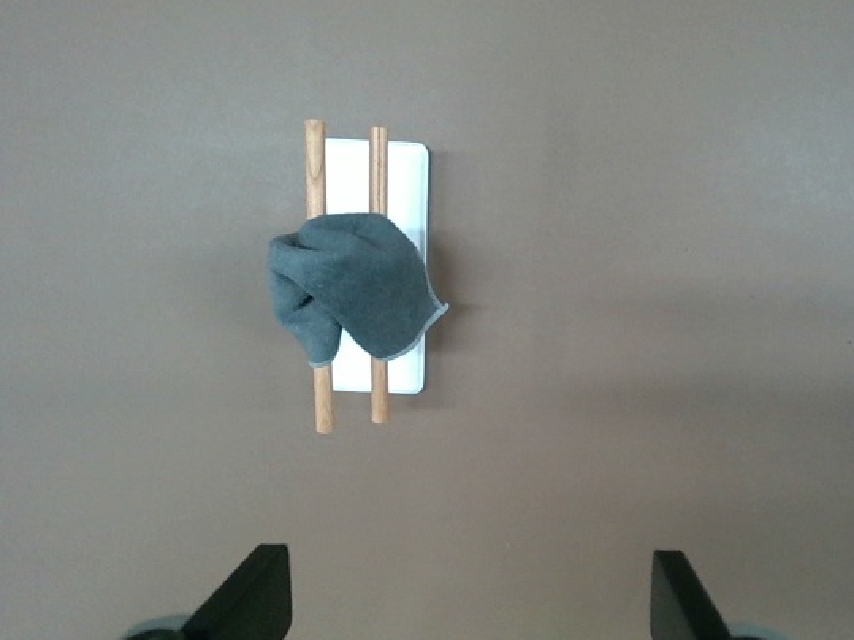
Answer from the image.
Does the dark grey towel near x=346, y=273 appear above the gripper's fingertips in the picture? yes
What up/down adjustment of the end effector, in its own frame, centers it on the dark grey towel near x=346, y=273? 0.094 metres up
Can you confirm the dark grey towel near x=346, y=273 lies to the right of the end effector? no
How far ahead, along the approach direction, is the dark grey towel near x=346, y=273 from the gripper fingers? 0.278 metres
